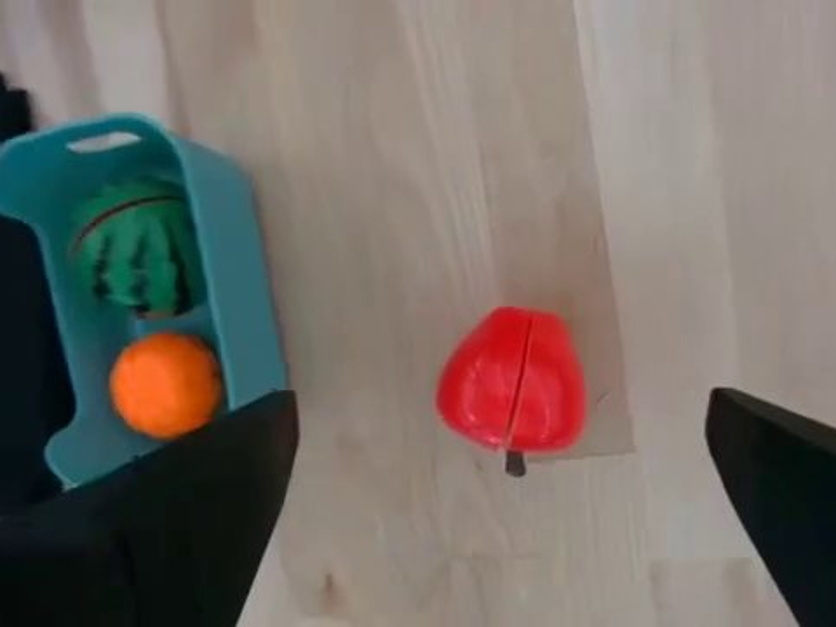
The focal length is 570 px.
[request] Could a parallel gripper set to 0.03 m close around the fruit at (512,384)?
[reply] Nope
